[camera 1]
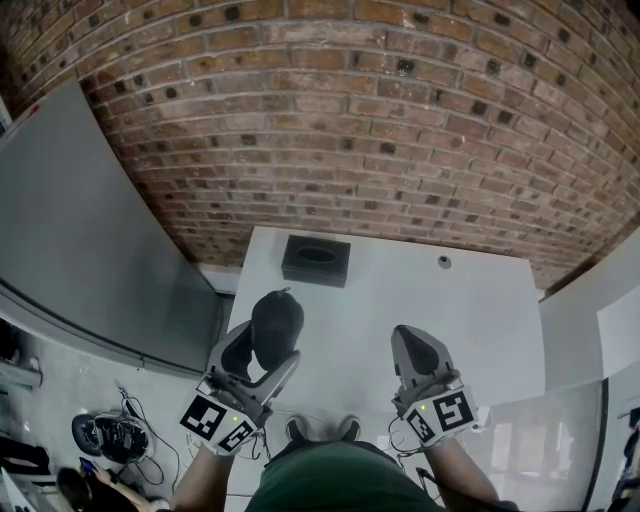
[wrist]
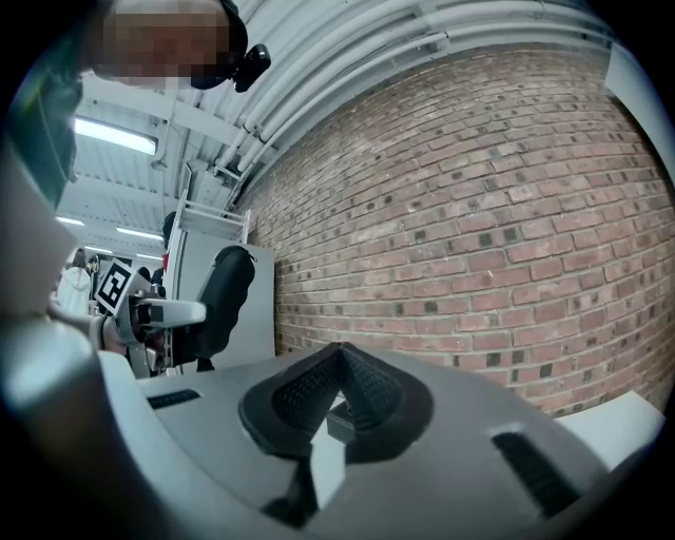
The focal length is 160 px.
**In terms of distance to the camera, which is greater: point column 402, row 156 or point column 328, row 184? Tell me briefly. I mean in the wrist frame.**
Point column 328, row 184, by depth.

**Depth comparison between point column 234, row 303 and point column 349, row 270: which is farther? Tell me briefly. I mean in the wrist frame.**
Point column 349, row 270 lies farther out.

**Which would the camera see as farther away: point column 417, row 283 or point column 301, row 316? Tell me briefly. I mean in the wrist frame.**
I'd go with point column 301, row 316.

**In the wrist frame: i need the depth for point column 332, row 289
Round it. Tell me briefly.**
71 cm, roughly.

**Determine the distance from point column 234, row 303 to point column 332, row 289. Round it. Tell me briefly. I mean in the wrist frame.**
approx 53 cm

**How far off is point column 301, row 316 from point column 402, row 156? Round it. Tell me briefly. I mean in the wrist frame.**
Approximately 90 cm.

